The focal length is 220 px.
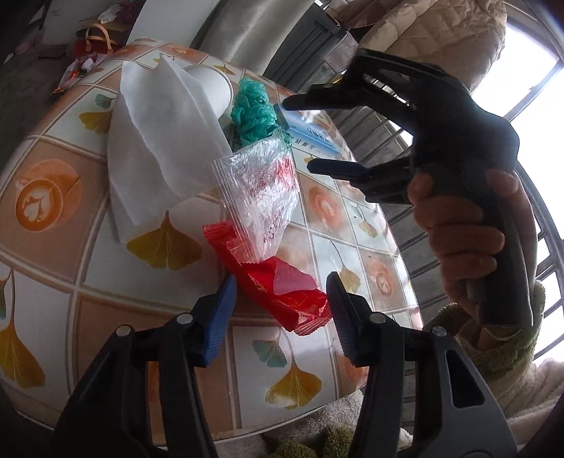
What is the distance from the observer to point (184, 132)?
4.89 inches

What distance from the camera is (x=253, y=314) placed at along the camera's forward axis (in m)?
0.146

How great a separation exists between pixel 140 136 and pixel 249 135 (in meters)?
0.137

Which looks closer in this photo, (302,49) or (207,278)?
(207,278)

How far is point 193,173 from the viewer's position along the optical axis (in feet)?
0.416

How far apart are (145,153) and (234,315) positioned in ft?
0.389

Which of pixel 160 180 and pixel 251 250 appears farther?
pixel 251 250

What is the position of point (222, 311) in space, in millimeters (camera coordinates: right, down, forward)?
(-27, 37, 90)

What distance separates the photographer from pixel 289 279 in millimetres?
150

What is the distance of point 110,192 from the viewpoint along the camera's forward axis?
109 millimetres

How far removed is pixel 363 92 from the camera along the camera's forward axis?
0.112 m

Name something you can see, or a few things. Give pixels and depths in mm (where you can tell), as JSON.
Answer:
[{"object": "red wrapper", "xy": [278, 286], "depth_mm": 140}, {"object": "white tissue", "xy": [158, 129], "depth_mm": 117}, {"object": "round table", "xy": [41, 197]}, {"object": "hanging coat", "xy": [434, 31]}]

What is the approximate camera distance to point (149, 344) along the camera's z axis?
0.208 ft

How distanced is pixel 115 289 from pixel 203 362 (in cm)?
7.4

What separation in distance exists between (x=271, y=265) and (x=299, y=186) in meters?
0.156

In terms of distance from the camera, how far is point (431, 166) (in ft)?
0.370

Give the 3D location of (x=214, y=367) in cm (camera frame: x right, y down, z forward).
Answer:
(-4.1, 8.4, 10.8)

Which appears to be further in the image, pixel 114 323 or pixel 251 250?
pixel 251 250
